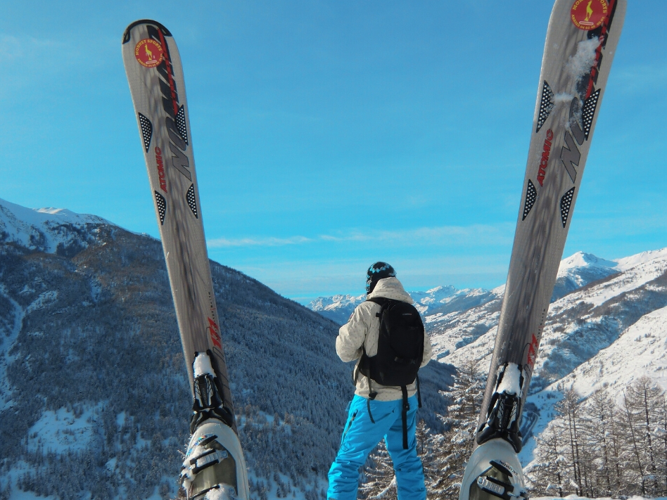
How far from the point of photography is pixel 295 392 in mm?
72534

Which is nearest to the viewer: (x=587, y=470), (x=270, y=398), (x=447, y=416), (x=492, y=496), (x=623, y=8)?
(x=492, y=496)

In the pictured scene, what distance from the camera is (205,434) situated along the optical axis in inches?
134

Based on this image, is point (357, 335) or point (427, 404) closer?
point (357, 335)

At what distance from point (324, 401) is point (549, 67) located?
250 ft

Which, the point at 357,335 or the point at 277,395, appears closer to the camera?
the point at 357,335

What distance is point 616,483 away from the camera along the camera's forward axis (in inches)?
753

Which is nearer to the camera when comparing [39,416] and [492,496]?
[492,496]

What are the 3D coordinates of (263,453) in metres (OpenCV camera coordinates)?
(-8.54, 25.31, 53.36)

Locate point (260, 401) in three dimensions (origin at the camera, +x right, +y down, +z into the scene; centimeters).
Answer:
(-1103, 2350, 6629)

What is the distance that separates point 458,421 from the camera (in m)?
13.9

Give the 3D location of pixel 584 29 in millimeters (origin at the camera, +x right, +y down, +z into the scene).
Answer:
(2143, -1874, 3486)

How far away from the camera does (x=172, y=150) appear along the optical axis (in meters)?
5.02

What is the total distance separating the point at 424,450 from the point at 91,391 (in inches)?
3107

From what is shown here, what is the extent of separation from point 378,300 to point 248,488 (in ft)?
5.70

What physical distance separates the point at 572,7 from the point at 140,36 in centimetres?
446

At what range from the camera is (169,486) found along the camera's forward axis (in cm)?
5028

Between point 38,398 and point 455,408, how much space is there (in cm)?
8756

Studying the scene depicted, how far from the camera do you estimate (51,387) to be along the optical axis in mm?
80425

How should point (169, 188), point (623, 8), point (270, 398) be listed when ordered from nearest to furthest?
1. point (623, 8)
2. point (169, 188)
3. point (270, 398)

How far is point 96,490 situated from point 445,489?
56104 millimetres

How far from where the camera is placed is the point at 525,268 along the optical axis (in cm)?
355

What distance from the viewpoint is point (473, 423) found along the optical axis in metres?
13.3
